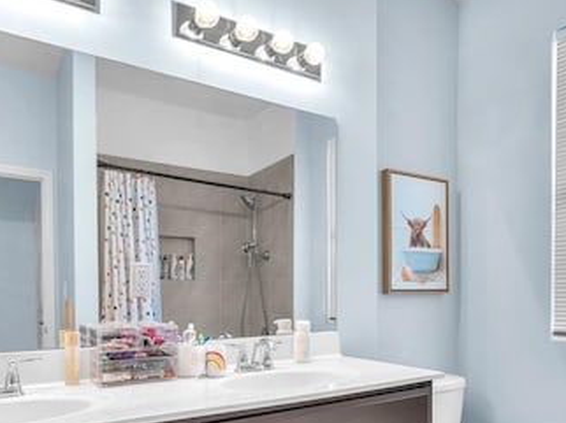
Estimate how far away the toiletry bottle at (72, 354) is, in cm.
147.1
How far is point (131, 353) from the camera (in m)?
1.499
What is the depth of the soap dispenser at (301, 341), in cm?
198.1
